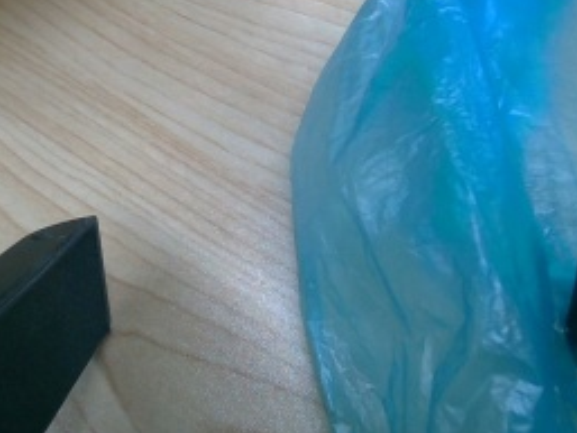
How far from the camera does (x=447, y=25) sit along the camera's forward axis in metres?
0.10

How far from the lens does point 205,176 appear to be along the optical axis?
113 millimetres

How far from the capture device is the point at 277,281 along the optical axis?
0.10 metres

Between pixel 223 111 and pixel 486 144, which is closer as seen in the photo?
pixel 486 144

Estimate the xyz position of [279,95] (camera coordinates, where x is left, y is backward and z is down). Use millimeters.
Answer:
(2, -122, -31)

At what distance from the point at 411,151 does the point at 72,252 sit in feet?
0.20

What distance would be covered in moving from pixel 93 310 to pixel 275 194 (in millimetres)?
46

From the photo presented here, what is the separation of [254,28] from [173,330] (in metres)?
0.08

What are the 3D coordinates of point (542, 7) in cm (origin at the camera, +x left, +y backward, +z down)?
(-5.9, -11.1, -4.9)

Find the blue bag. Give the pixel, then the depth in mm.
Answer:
(537, 160), 97 mm

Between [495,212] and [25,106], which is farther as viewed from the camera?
[25,106]

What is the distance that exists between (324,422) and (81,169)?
7.8 cm

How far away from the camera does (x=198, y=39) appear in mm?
131

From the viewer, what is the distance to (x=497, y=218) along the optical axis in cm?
8.6

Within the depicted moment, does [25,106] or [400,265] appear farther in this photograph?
[25,106]

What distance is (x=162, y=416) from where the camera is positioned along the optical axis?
93 millimetres

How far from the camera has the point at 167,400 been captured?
0.310 feet

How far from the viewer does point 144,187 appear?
4.42 inches
